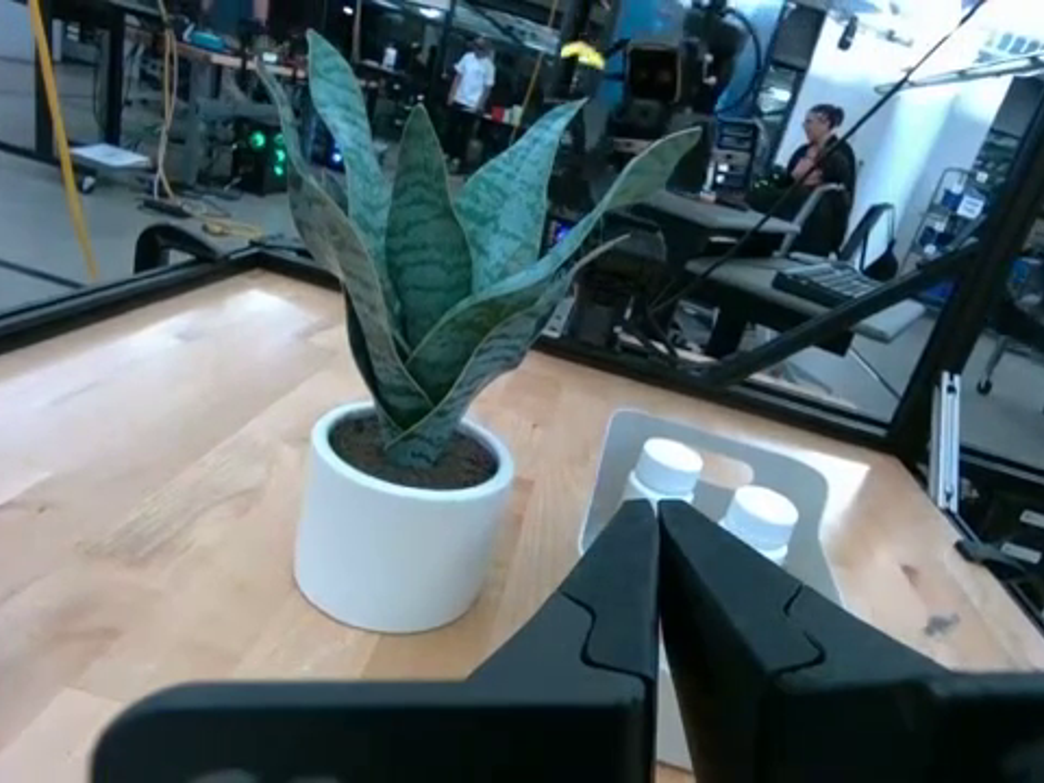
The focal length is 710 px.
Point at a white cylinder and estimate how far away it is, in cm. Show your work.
Position in the image: (392, 553)
Edge pixels: (303, 505), (494, 538)
Apparent size = √((494 − 303)² + (538 − 505)²) = 194 px
Real size ≈ 8.7 cm
Depth = focal length × real size ÷ apparent size = 710 × 8.7 ÷ 194 = 31.8 cm
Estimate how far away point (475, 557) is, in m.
0.330
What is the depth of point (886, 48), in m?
3.983
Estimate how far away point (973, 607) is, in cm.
49.8
